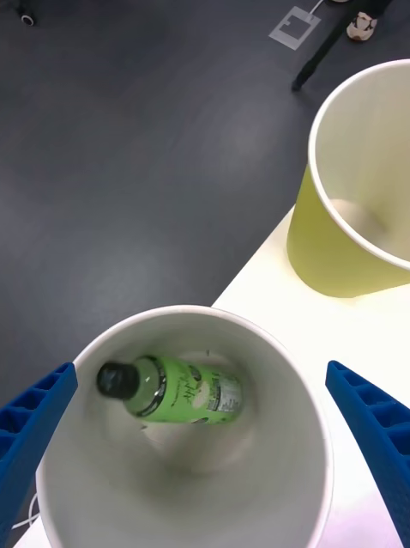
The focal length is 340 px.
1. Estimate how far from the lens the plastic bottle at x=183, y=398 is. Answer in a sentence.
The plastic bottle at x=183, y=398 sits about 31.3 cm away.
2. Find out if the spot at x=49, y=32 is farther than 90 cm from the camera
yes
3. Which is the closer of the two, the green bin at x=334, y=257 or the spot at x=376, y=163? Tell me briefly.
The green bin at x=334, y=257.
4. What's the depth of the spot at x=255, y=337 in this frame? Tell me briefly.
26.2 cm, roughly.
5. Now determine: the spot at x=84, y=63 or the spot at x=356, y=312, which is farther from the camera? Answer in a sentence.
My answer is the spot at x=84, y=63.
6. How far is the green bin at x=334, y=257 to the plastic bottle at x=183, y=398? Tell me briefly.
Around 20.3 cm, point to point.
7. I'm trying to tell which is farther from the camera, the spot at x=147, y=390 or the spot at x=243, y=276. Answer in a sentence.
The spot at x=243, y=276 is further away.
